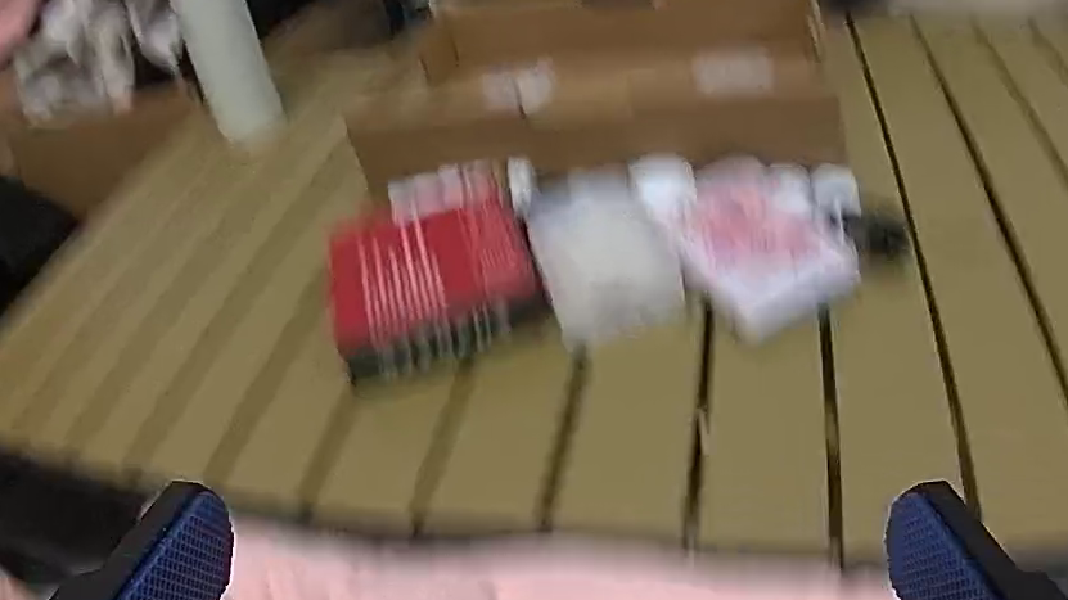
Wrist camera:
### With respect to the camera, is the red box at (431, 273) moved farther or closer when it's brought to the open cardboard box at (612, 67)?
Farther

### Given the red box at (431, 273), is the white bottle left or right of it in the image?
Left

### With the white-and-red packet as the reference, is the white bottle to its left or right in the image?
Left

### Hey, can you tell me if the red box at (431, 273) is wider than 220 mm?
Nope

